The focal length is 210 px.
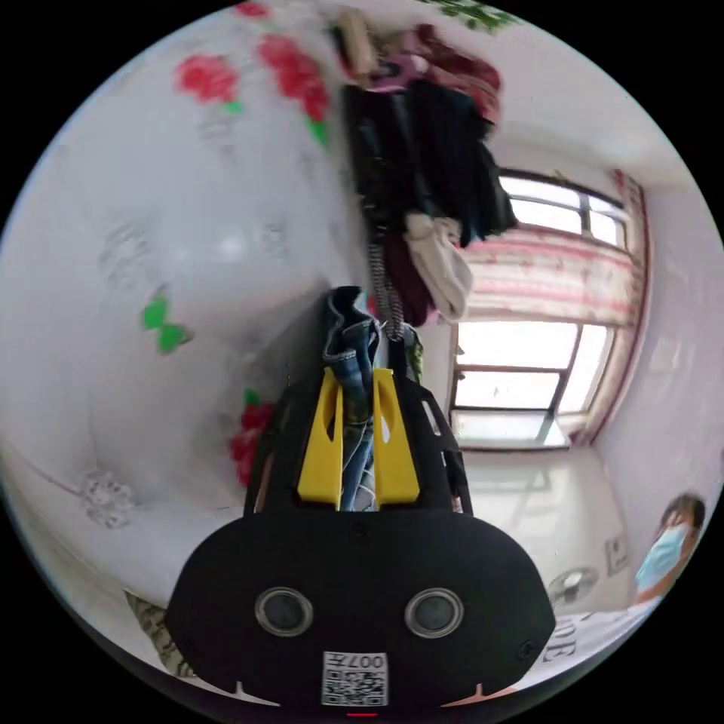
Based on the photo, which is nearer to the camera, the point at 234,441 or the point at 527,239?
the point at 234,441

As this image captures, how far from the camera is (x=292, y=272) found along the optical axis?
196mm

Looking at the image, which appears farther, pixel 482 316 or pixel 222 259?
pixel 482 316

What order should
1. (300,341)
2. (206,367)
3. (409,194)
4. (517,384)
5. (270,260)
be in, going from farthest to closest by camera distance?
(517,384) → (409,194) → (300,341) → (270,260) → (206,367)

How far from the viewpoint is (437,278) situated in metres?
0.43

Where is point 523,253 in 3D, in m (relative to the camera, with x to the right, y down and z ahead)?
(1.244, -0.906, 1.248)

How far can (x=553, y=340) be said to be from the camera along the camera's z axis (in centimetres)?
165.8

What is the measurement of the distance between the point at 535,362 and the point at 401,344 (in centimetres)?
208.7

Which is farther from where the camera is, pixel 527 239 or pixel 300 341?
pixel 527 239

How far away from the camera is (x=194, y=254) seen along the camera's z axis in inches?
3.70

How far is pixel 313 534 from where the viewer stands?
0.147 ft

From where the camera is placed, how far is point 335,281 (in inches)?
11.60

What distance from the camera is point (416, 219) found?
0.35 metres

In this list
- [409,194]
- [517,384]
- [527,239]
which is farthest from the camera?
[517,384]

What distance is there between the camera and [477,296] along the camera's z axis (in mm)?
1531

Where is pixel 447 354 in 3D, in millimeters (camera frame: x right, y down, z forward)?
(745, -124, 1831)

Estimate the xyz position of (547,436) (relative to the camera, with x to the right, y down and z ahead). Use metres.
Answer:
(2.219, 0.822, 1.937)

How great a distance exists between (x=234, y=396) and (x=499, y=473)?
2.62 metres

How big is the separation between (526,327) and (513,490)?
1.70 m

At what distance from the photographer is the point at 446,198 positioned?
310 mm

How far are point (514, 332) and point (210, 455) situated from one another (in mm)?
2322

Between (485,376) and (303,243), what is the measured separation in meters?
2.35

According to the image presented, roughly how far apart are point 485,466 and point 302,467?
8.463 ft
